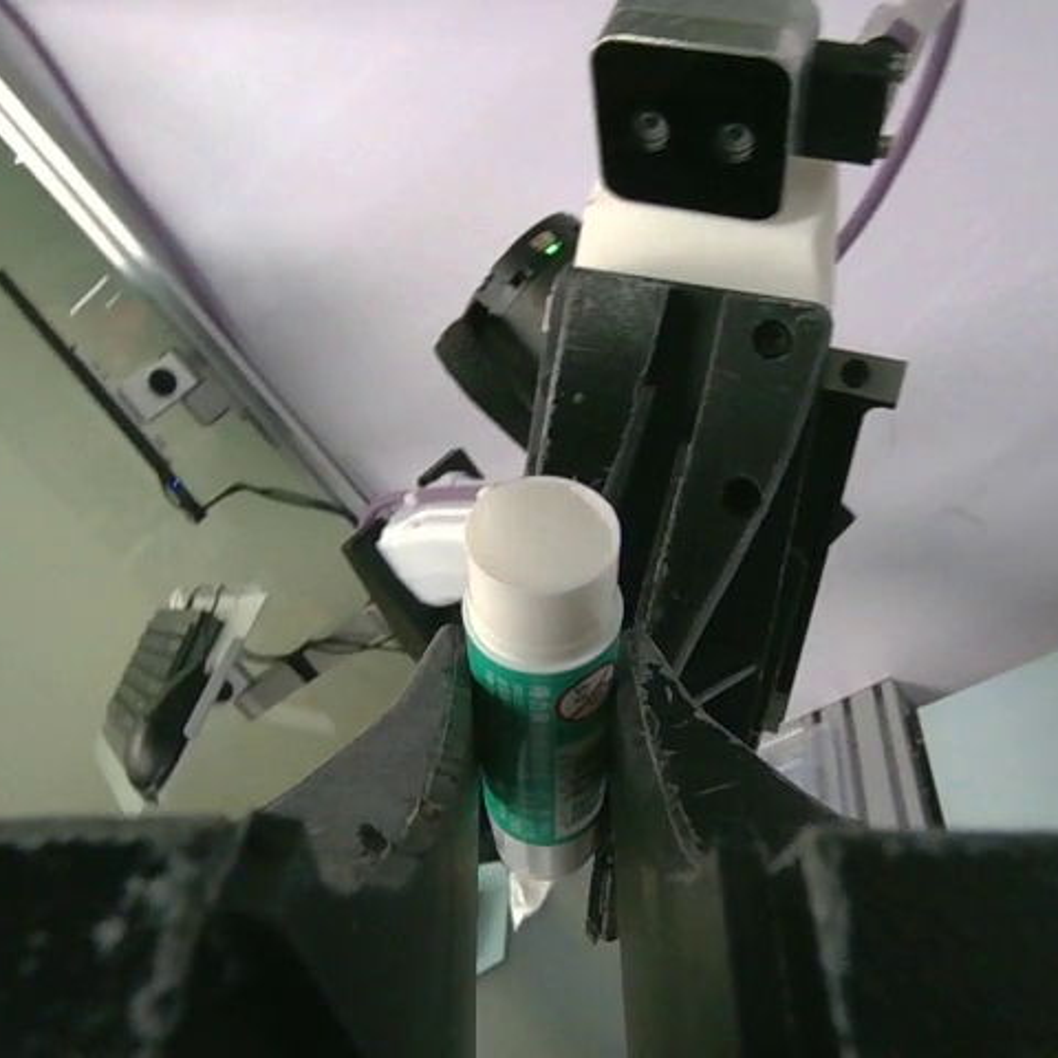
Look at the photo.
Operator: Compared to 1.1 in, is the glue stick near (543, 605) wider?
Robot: No.
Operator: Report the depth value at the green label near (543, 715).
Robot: 4.5 in.
